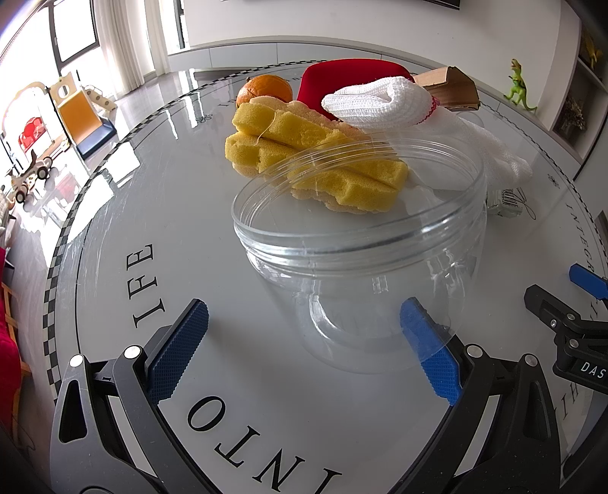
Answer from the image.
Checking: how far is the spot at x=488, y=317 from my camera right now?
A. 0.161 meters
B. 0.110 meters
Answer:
B
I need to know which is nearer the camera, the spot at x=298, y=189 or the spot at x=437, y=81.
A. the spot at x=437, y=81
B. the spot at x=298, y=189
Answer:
B
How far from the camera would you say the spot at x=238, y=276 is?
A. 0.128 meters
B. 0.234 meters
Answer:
A
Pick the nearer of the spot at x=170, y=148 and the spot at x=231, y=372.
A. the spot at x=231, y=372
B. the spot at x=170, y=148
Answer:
A
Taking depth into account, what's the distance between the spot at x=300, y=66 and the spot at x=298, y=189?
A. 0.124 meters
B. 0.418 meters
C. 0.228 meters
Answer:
B
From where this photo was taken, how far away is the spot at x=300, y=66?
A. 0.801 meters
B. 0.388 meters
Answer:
B
